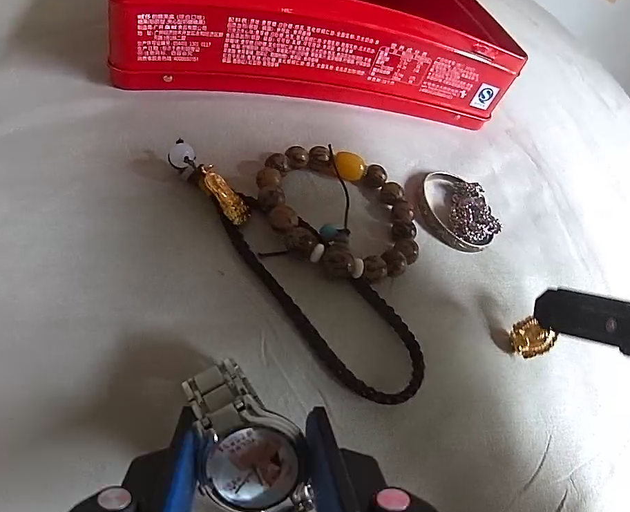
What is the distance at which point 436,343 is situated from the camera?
17.1cm

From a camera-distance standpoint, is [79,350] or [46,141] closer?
[79,350]

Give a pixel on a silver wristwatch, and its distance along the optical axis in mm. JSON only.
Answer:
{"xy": [252, 464], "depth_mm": 98}

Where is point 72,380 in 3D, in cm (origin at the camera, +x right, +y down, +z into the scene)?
(-8.0, 4.0, 12.0)

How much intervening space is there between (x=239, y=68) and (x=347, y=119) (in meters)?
0.066

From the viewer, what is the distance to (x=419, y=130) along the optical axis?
0.250 meters

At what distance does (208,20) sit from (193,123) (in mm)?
54

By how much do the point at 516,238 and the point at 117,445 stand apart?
223mm

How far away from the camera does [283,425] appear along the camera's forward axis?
106 mm

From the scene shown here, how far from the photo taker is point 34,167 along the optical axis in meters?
0.160

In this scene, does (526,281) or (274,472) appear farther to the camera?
(526,281)

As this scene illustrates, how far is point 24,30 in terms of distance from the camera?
217 millimetres

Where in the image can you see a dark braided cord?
[299, 324]

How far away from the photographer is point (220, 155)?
0.191 m

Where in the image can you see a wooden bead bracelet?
[338, 214]

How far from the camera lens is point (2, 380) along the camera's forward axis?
0.364 feet

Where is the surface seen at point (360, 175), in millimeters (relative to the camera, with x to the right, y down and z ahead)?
(22, -38, 199)

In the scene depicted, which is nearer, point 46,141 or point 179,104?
point 46,141

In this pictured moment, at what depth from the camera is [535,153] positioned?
0.954 ft

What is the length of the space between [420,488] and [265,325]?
8.5cm
